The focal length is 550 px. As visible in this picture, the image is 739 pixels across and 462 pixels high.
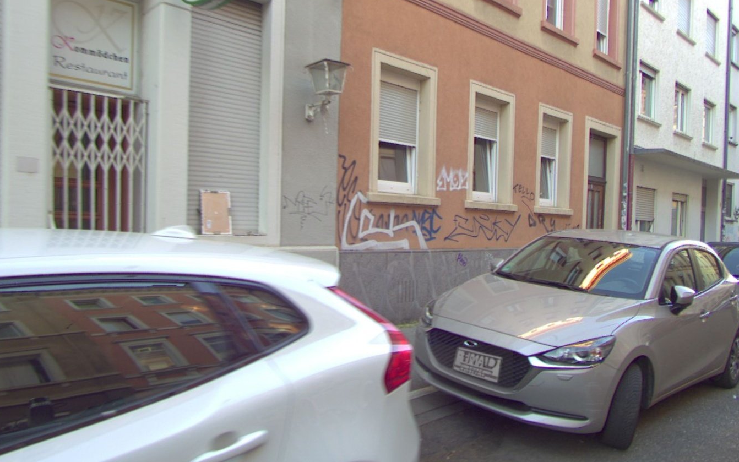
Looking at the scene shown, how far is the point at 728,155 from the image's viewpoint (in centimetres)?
1998

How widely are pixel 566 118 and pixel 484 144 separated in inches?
92.2

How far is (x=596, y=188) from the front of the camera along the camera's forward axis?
42.3 ft

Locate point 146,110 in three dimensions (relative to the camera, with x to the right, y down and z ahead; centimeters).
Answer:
(-227, -118, 535)

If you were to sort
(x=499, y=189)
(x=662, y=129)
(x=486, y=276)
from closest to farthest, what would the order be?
(x=486, y=276), (x=499, y=189), (x=662, y=129)

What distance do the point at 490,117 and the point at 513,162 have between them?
86 cm

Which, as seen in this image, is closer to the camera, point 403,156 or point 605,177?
point 403,156

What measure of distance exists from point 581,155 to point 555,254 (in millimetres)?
6563

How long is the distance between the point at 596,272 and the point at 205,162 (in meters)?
4.27

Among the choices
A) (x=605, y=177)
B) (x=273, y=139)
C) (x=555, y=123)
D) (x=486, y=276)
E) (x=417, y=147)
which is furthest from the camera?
(x=605, y=177)

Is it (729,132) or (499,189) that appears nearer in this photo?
(499,189)

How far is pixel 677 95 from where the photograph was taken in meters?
17.7

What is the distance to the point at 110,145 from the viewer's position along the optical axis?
5967 mm

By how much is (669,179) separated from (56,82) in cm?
1549

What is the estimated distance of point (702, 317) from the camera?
16.1 ft

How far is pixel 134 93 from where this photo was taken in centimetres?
537

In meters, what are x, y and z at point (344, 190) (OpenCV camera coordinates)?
(-0.33, -0.49, 6.96)

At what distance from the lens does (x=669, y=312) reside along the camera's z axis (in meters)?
4.46

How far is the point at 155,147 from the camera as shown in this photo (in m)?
5.23

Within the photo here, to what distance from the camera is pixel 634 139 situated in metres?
13.7

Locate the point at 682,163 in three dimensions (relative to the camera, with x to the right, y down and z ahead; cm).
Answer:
(868, -183, 1638)

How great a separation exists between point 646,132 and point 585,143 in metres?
3.50

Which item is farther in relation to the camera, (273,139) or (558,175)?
(558,175)
